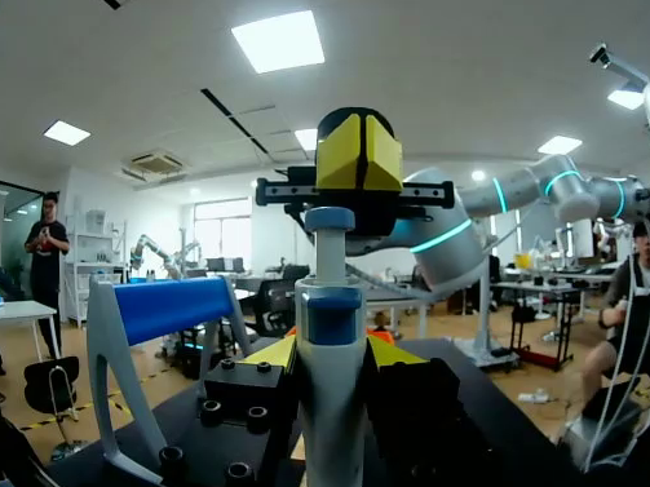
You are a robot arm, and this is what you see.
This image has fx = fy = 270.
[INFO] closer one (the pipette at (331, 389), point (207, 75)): the pipette at (331, 389)
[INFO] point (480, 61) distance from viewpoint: 1.71 m
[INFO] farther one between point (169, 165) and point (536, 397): point (169, 165)
